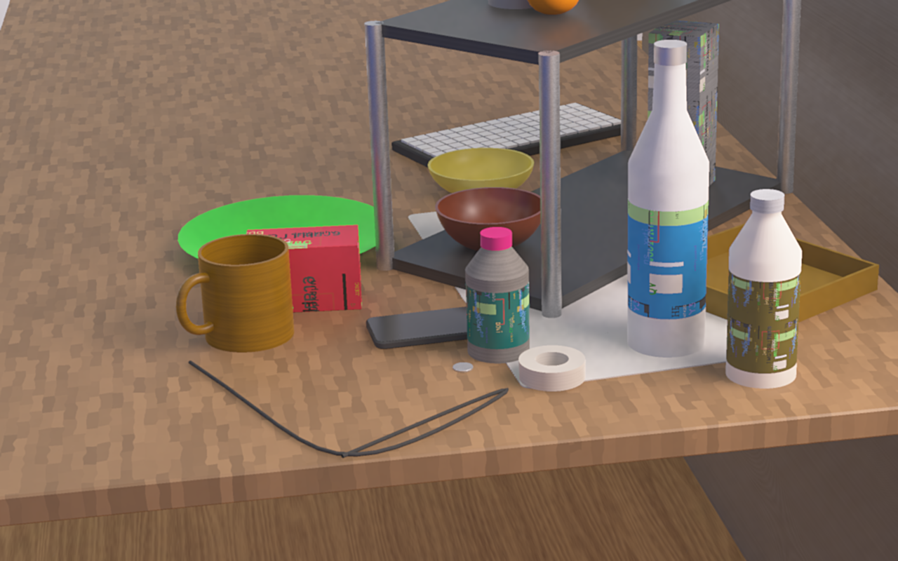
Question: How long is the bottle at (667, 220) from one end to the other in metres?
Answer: about 0.31 m

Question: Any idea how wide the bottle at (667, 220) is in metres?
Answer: about 0.07 m

